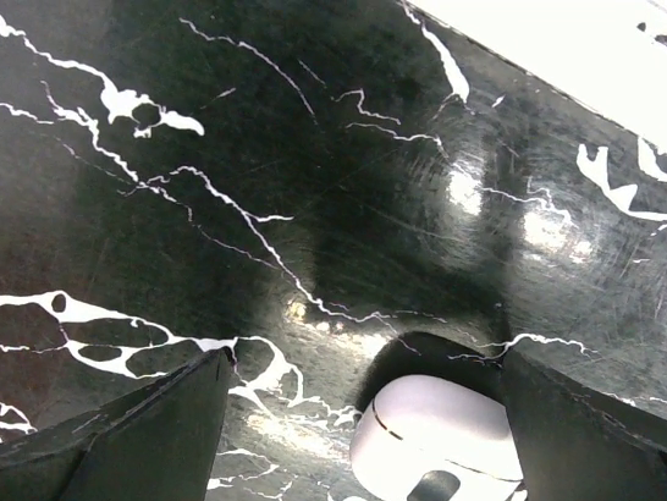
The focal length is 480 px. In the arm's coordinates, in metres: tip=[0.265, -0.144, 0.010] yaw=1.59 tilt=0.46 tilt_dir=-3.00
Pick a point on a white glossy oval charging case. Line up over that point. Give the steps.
White glossy oval charging case: pixel (425, 424)
Where the gripper would land: (361, 355)
Offset right in the image ≈ 0.020 m
Offset up in the image ≈ -0.011 m
Image right, in the arm's axes = (cos(yaw), sin(yaw)) = (cos(1.59), sin(1.59)) = (-0.019, 1.000)
Image up, in the arm's axes = (-sin(yaw), cos(yaw)) = (-1.000, -0.019)
Move = offset right * image right + offset up * image up = 0.020 * (-0.019, 1.000) + (-0.011) * (-1.000, -0.019) = (0.011, 0.020) m
Target = tip + move = (0.265, -0.144) + (0.011, 0.020) = (0.276, -0.124) m
Distance to move = sqrt(0.011^2 + 0.020^2) = 0.023 m
Lined up before the move (within 0.02 m)? 0.023 >= 0.02, so no
